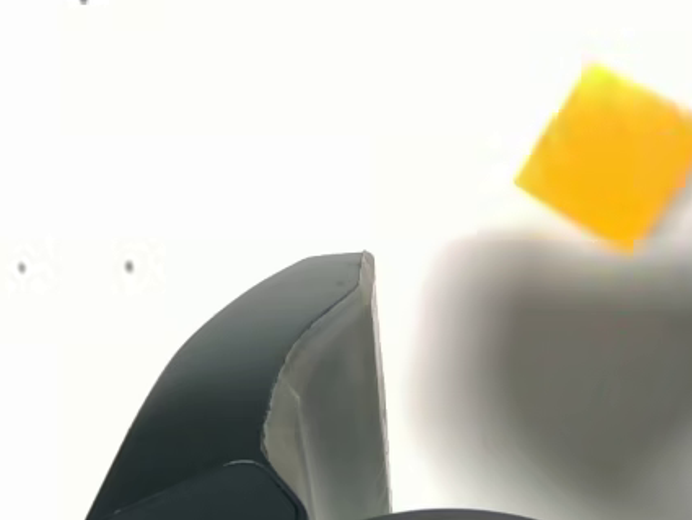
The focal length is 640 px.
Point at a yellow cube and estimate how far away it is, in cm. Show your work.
Pixel: (614, 157)
Endpoints: (576, 224), (660, 94)
Size in the image = sqrt((660 - 576)**2 + (224 - 94)**2) = 155 px
True size ~ 4.0 cm
Distance from the camera = focal length * true size / size in the image = 640 * 4.0 / 155 = 16.5 cm
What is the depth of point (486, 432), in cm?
25.4
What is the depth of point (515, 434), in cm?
25.1
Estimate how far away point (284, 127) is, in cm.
24.0
